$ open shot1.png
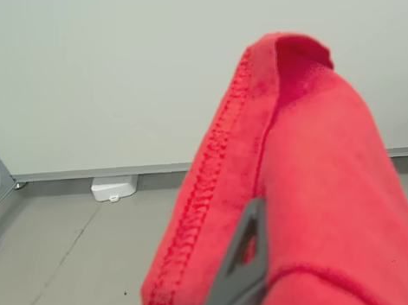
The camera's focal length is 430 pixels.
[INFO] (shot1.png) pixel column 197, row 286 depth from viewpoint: 8.8 centimetres
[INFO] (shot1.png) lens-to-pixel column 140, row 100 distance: 82.6 centimetres
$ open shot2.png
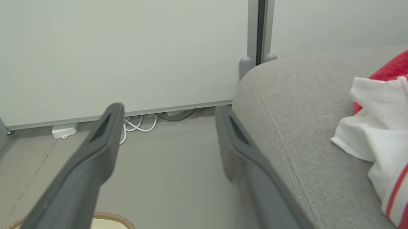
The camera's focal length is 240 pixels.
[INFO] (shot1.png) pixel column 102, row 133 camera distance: 89.4 centimetres
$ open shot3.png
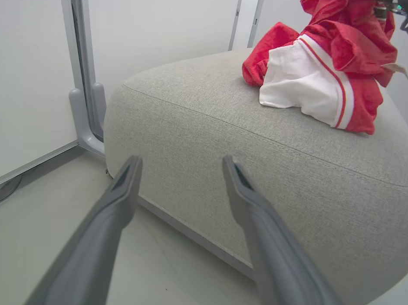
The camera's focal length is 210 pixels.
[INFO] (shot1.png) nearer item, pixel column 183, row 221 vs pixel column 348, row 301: pixel column 348, row 301
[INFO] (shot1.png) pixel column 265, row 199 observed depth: 8.7 centimetres
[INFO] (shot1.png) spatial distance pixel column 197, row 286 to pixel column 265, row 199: 2.3 centimetres
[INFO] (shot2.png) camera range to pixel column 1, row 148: 85.4 centimetres
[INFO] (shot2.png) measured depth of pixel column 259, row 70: 51.1 centimetres
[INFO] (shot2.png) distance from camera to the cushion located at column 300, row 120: 35.0 centimetres
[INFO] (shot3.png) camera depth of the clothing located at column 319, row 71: 28.5 centimetres
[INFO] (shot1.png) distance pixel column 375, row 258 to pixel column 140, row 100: 78.2 centimetres
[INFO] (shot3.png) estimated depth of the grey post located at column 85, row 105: 62.6 centimetres
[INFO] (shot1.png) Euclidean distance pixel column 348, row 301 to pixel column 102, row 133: 86.8 centimetres
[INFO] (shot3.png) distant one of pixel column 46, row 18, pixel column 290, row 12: pixel column 290, row 12
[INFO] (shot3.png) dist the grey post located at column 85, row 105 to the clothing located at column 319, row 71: 62.0 centimetres
